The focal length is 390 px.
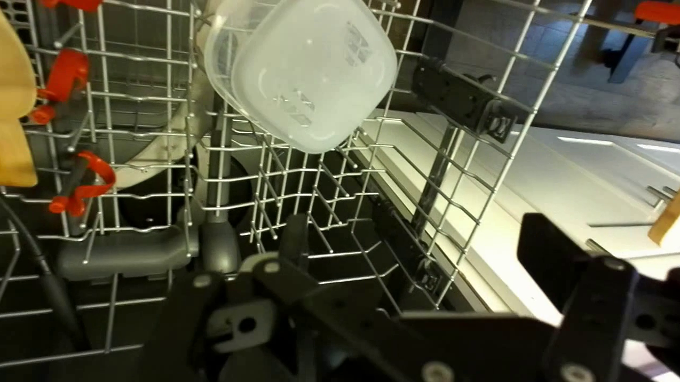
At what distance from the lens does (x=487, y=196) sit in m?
0.711

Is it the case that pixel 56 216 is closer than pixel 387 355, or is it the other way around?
pixel 387 355

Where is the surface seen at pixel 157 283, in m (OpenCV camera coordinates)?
(-0.215, 0.109, 0.463)

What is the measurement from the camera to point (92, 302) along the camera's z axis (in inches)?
16.54

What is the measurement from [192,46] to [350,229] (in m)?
0.340

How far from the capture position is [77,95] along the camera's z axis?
1.207 feet

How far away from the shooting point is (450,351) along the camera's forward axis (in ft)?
0.278

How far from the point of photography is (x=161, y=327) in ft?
0.296

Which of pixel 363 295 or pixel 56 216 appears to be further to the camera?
pixel 363 295

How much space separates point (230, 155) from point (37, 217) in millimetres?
214

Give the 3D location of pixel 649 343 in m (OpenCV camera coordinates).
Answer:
(0.091, 0.045, 0.115)

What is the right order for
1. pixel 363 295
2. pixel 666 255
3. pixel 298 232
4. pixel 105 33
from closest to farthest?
1. pixel 298 232
2. pixel 105 33
3. pixel 363 295
4. pixel 666 255

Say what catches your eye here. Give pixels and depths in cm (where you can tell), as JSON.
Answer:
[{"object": "wooden utensil", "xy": [16, 105], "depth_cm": 35.2}, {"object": "clear plastic container", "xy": [317, 73]}]

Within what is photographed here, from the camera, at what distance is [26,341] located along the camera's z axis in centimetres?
37.2

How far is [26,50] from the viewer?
34.5 cm

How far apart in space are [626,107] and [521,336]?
5.804 feet

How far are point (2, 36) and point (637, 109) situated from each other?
1.852 metres

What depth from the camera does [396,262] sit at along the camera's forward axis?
56.2cm
